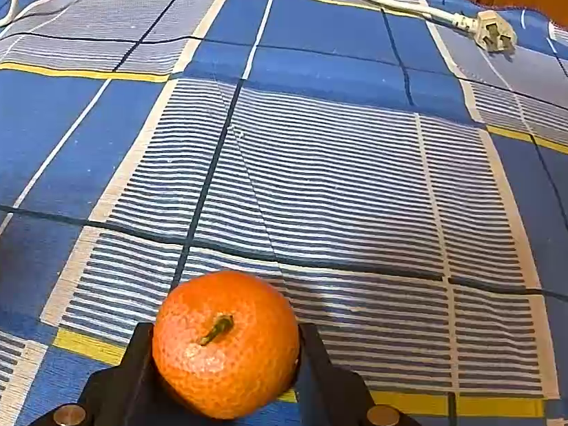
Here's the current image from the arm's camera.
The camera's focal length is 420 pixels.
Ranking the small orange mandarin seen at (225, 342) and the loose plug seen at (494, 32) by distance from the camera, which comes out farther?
The loose plug.
